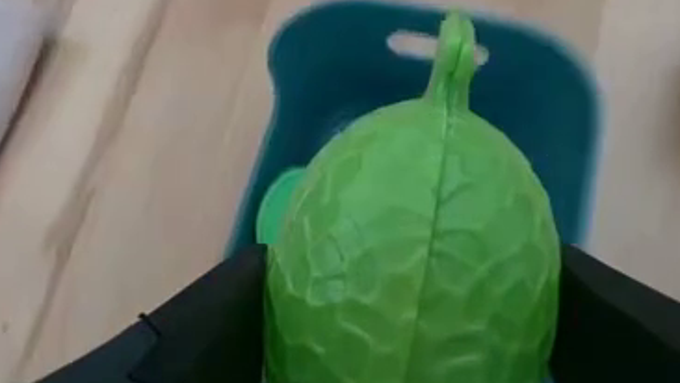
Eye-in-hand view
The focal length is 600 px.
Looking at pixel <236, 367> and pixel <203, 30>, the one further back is pixel <203, 30>.
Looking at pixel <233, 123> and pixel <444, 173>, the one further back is pixel <233, 123>.
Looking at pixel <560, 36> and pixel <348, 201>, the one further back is pixel <560, 36>.
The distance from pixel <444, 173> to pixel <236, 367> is 4 cm.
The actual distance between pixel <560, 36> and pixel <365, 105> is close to 9 cm.
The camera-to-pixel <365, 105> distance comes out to 23 cm.
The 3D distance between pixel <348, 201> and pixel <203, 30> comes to 21 cm.
